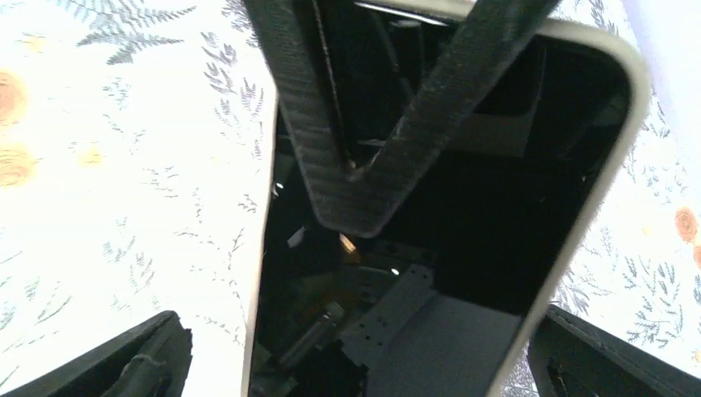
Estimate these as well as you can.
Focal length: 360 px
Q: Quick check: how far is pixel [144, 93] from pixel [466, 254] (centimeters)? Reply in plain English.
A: The vector from pixel [144, 93] to pixel [466, 254] has a length of 22.7 cm.
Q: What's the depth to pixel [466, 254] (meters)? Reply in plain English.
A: Looking through the camera, pixel [466, 254] is about 0.086 m away.
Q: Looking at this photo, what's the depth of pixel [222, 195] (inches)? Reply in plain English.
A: Pixel [222, 195] has a depth from the camera of 9.1 in.
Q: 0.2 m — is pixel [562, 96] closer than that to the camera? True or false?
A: True.
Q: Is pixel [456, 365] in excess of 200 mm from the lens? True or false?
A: False.
